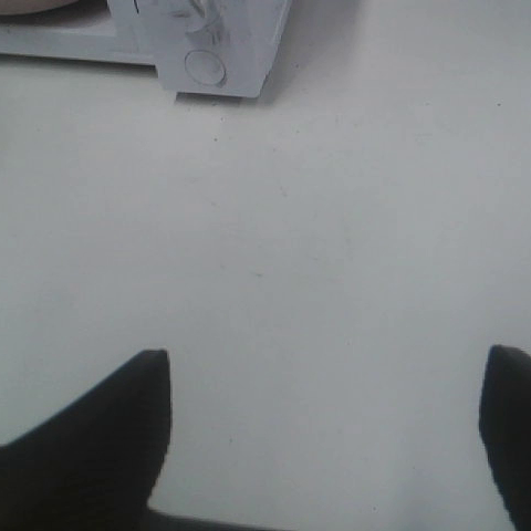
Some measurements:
distance from fingertips to the microwave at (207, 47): 42 centimetres
